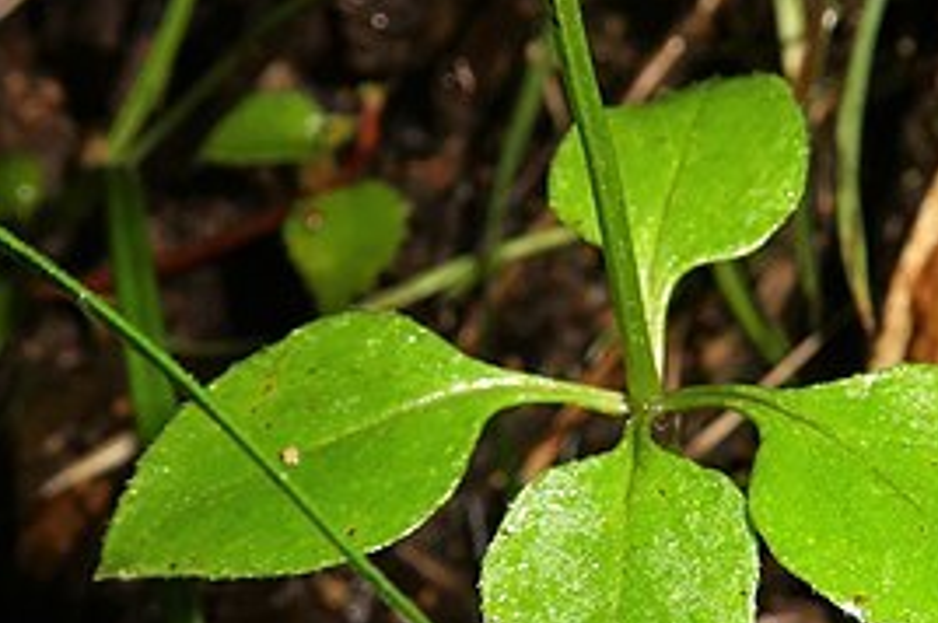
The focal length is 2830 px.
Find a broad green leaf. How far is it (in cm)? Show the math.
Location: (327, 439)
Opposite edges: (103, 547), (554, 383)
Apparent size = sqrt((554 - 103)^2 + (547 - 383)^2) = 480 px
Actual size ≈ 3.2 cm
Depth = focal length * actual size / apparent size = 2830 * 3.2 / 480 = 18.9 cm
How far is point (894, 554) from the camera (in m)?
0.175
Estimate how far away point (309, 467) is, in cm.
18.7
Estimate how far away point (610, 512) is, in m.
0.182
